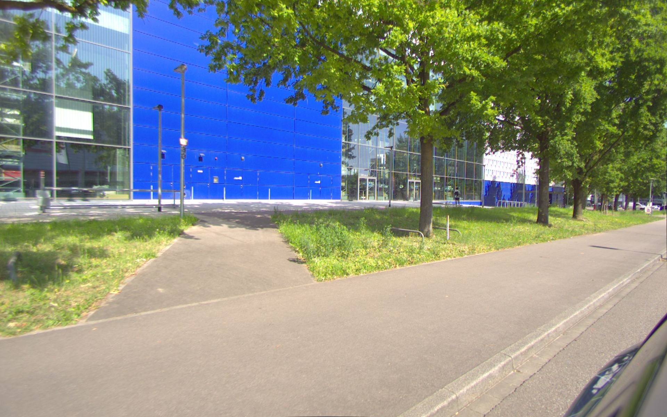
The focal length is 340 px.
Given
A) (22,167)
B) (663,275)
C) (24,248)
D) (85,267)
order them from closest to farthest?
(85,267)
(24,248)
(663,275)
(22,167)

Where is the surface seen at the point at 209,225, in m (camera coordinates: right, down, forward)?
(-3.57, 0.59, 10.27)

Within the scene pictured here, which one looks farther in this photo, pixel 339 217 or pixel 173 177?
pixel 173 177

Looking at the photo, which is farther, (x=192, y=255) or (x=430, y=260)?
(x=430, y=260)

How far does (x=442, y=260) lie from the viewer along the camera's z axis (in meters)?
7.65

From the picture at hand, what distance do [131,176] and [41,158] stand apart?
406 cm

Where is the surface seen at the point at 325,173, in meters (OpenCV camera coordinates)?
(-0.28, -2.52, 29.68)

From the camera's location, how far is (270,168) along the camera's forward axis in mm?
25963

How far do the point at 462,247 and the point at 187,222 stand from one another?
7757 mm

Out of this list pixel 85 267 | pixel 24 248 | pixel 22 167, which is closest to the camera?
pixel 85 267

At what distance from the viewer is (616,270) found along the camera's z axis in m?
7.42

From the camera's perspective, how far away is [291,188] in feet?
89.5

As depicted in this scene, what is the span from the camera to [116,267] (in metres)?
5.37

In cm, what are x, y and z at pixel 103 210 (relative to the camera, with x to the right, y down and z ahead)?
(-888, 20, 1356)

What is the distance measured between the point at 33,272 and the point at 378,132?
41.7 feet

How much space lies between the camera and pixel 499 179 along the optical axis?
176ft

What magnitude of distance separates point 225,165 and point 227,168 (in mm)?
223

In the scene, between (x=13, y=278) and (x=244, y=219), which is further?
(x=244, y=219)

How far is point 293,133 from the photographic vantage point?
2729cm

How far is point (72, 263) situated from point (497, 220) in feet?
56.6

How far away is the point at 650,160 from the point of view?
40.2 metres

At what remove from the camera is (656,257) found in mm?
9391

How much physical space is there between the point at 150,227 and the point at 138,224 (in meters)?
0.86
